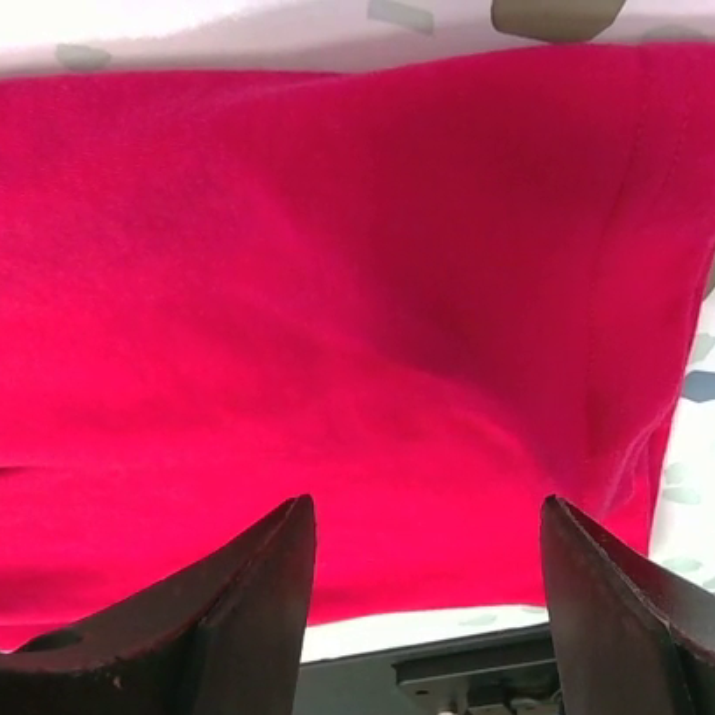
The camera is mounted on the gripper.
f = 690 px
How far is the red cloth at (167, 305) laterally from where the fingertips are, in centimeters? Use signs: + is right.
Answer:
-5.8
how far do I still have to push forward to be even with the red cloth
Answer in centimeters.
Answer:
3.8
